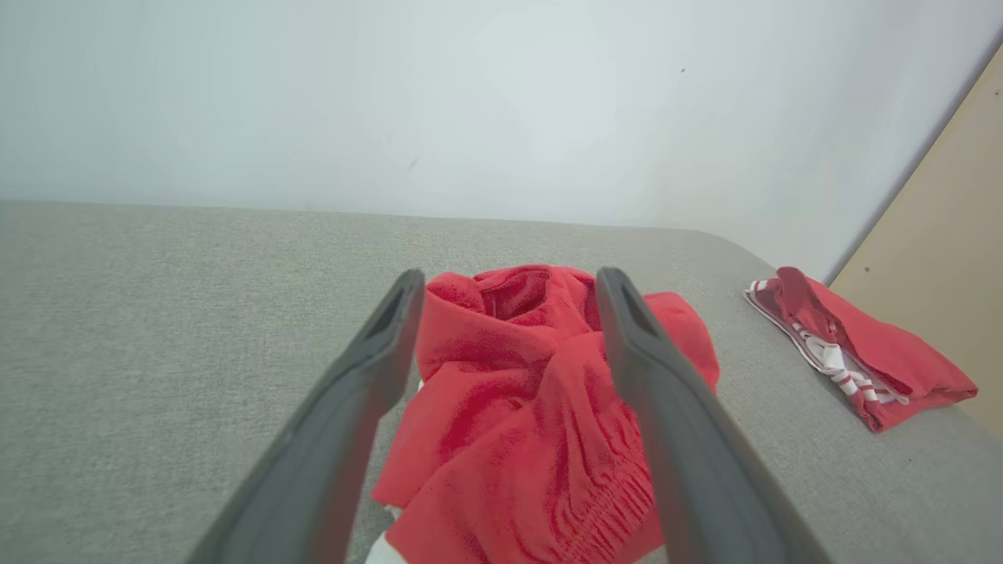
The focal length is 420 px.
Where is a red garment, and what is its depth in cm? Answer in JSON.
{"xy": [514, 478], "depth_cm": 14.1}
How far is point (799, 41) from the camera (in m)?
0.70
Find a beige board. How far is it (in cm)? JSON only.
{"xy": [949, 272], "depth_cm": 98.4}
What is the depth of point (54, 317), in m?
0.21
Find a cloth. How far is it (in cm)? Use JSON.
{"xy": [896, 376], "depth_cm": 32.9}
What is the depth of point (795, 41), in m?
0.69
